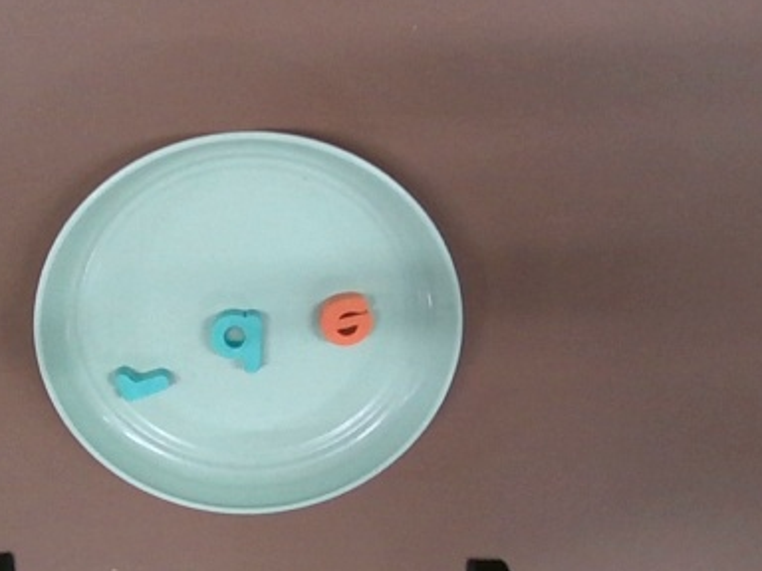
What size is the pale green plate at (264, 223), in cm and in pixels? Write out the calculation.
Actual size: about 19.7 cm
Edge pixels: (36, 323), (461, 323)
Size in the image = 461 - 36 = 425 px
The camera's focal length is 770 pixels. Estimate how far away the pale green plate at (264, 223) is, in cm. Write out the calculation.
Distance from the camera = focal length * actual size / size in the image = 770 * 19.7 / 425 = 35.7 cm
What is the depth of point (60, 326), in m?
0.359
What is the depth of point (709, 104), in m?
0.351
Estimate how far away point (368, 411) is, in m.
0.399
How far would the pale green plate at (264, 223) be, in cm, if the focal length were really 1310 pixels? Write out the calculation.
Distance from the camera = focal length * actual size / size in the image = 1310 * 19.7 / 425 = 60.7 cm
